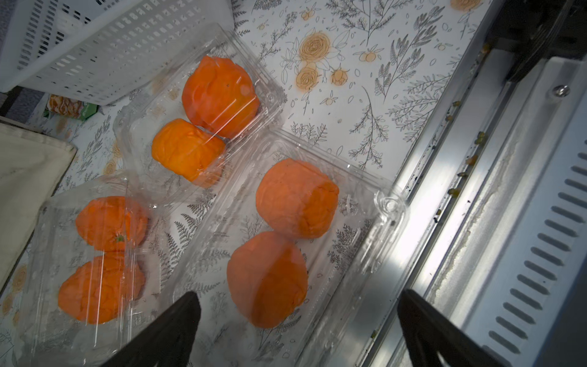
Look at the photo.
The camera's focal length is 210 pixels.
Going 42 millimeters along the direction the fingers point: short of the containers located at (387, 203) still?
Yes
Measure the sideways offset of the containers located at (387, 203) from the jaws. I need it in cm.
right 8.3
